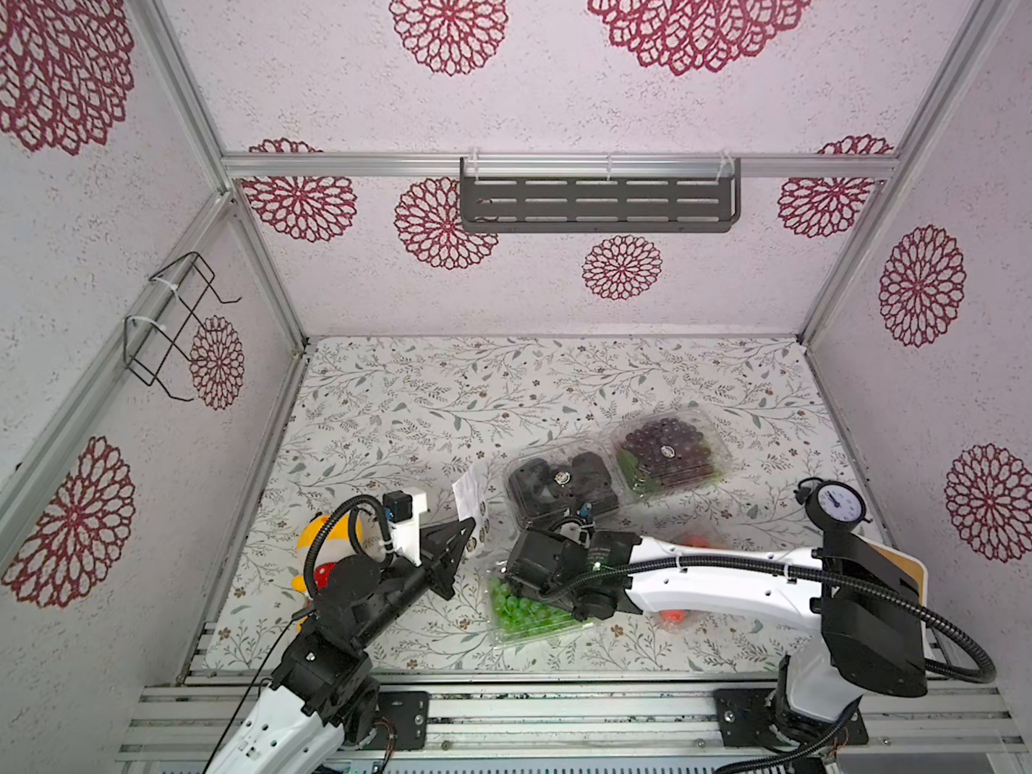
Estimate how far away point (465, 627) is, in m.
0.839
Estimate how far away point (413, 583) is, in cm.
67.0
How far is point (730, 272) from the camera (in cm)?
115.6
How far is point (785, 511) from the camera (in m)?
0.966
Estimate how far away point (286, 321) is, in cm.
120.0
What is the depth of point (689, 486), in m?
0.968
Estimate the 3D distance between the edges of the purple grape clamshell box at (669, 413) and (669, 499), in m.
0.161
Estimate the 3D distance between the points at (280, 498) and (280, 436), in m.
0.160
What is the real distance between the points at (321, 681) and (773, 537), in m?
0.739
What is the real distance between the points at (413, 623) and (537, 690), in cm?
21.6
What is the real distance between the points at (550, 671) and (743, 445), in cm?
56.0
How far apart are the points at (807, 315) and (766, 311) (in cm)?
9.5
